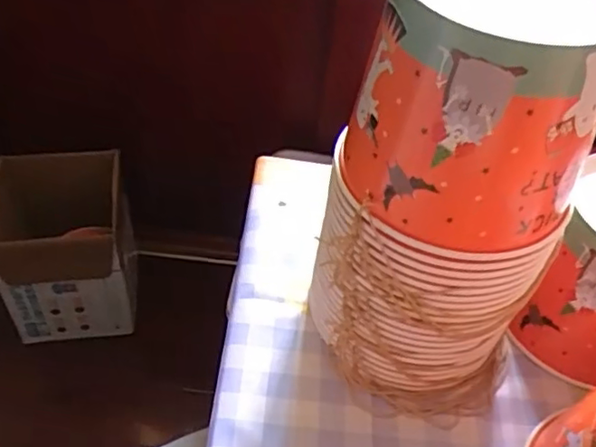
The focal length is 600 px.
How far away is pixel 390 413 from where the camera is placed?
469 millimetres

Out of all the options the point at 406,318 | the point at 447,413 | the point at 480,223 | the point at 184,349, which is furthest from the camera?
the point at 184,349

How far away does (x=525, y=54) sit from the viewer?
28.8 centimetres

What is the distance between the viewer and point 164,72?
3.622ft

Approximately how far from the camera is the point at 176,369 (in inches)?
55.84

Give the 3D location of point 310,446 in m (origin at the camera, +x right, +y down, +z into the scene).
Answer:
(0.009, 0.165, 0.446)

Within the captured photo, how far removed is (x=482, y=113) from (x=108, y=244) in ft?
2.986

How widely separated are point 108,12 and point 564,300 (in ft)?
2.875

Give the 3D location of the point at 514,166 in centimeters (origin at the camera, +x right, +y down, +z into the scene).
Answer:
(11.8, -3.1, 32.8)

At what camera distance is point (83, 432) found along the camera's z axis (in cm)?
133.5

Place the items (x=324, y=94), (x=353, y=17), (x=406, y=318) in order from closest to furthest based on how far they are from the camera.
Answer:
(x=406, y=318) < (x=353, y=17) < (x=324, y=94)

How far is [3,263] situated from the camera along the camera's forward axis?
1115mm

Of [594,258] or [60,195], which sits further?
[60,195]

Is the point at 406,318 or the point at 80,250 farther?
the point at 80,250

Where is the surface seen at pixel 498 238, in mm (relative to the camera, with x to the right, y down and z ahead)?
(122, 9, 364)

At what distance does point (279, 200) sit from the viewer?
24.33 inches

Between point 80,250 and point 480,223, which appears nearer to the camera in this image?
point 480,223

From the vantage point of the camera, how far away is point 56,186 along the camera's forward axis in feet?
3.714

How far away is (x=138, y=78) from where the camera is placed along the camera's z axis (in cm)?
112.5

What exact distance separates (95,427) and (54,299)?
1.141 ft

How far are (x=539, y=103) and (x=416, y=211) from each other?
3.63 inches

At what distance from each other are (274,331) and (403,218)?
188 mm

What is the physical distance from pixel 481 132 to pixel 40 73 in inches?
40.94
